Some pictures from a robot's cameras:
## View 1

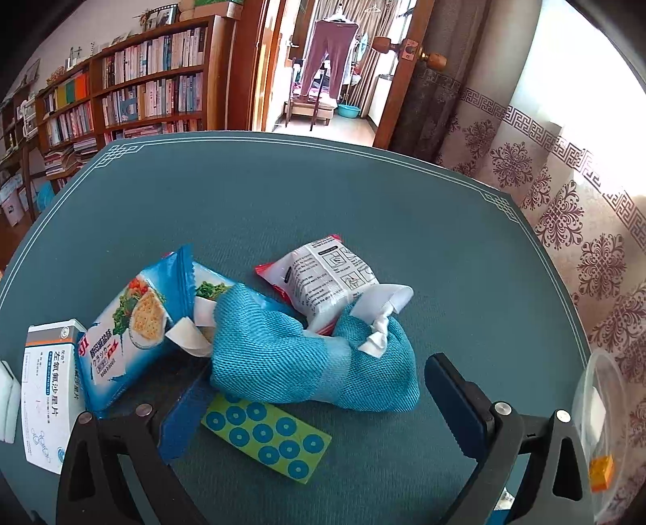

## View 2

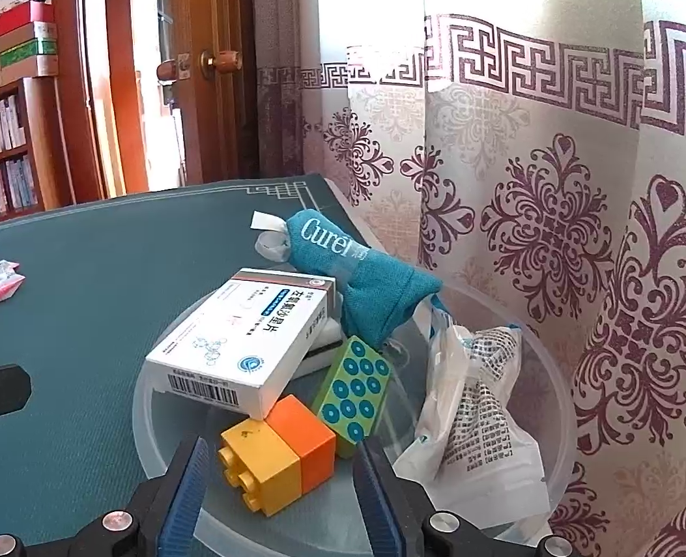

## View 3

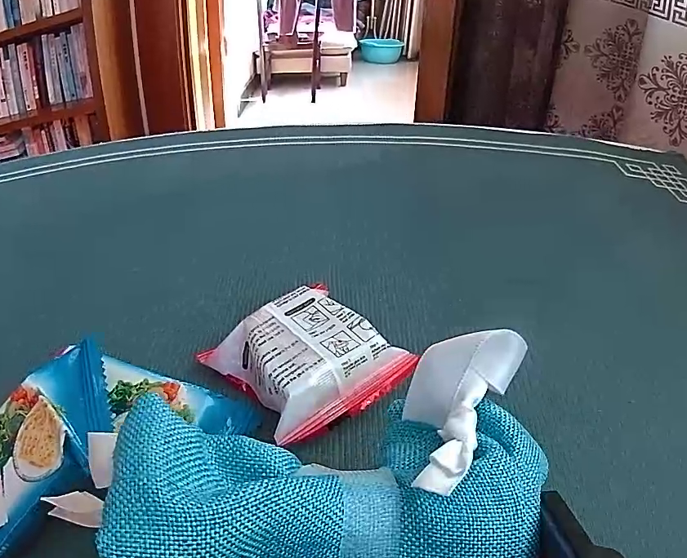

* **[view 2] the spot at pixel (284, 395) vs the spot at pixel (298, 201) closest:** The spot at pixel (284, 395)
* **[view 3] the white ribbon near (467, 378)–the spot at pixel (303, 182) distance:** 0.26 metres
